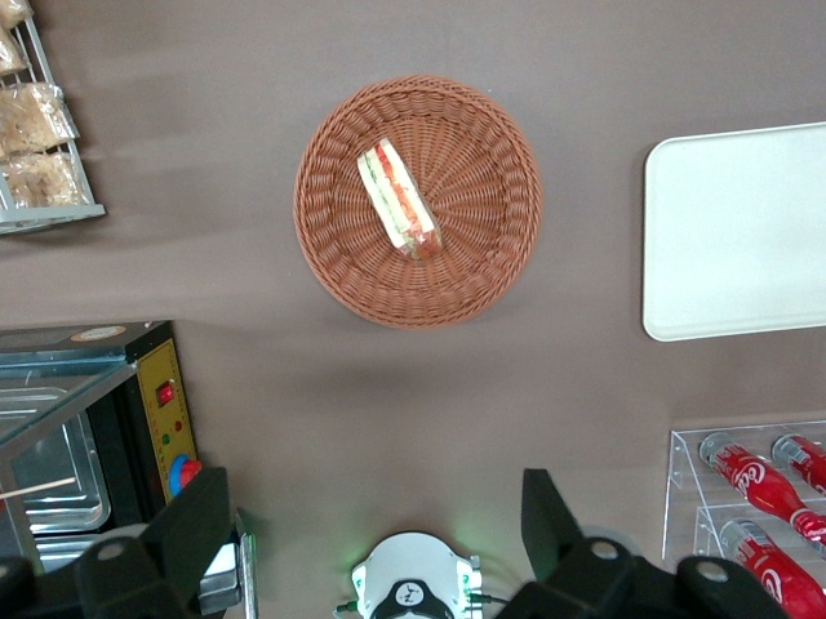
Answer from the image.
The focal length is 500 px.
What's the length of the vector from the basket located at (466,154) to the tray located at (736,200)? 35.6 cm
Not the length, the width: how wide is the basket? 28.8 cm
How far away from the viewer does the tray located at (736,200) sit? 64.1 cm
